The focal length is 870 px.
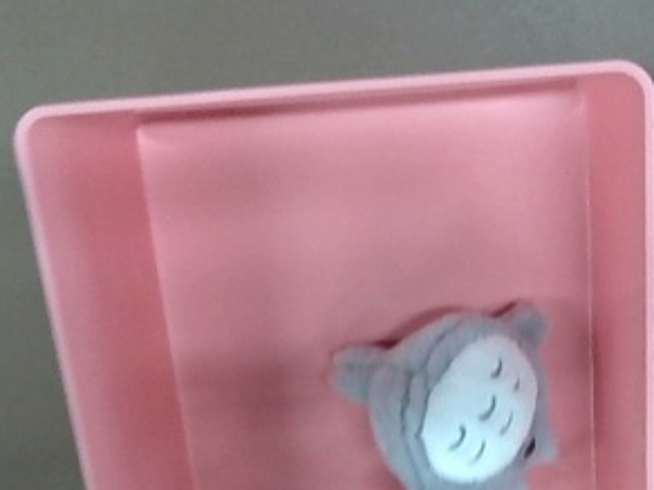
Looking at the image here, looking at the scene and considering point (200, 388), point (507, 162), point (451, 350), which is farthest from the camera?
point (200, 388)

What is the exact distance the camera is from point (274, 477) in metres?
0.471

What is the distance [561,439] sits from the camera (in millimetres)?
442

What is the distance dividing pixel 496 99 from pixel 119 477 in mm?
247

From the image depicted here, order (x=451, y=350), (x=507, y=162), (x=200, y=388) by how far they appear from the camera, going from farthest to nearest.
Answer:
1. (x=200, y=388)
2. (x=507, y=162)
3. (x=451, y=350)

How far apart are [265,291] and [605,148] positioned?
18.3 cm

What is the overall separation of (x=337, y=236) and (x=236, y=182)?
2.19 inches

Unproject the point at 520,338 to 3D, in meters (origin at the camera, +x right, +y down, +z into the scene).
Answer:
(0.092, 0.045, 0.403)

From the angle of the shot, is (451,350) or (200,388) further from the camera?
(200,388)

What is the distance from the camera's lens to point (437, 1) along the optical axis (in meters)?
0.406

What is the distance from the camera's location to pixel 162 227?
1.475ft

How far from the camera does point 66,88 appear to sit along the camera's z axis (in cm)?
44.0

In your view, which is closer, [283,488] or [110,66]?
[110,66]

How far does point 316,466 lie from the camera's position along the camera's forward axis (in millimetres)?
466

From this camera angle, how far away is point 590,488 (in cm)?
44.5

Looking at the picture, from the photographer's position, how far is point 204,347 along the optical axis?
460 millimetres

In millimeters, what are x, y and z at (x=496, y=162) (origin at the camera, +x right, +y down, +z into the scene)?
(82, -40, 417)

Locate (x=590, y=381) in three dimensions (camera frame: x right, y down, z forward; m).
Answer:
(0.136, 0.070, 0.432)

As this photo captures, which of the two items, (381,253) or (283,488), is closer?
(381,253)

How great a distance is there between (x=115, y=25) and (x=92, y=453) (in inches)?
7.82

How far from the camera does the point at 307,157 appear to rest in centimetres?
43.0

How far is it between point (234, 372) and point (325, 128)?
13.7 centimetres

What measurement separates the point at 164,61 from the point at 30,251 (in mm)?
121
